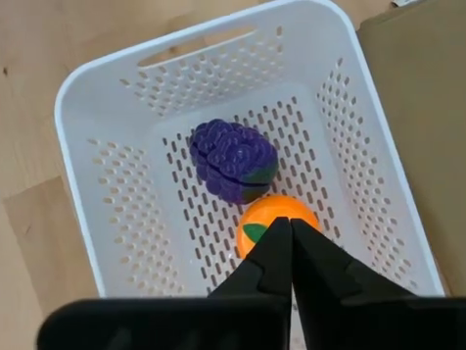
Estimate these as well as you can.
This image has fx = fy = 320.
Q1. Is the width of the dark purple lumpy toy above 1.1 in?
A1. Yes

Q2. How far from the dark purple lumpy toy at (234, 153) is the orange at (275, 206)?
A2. Roughly 1.5 in

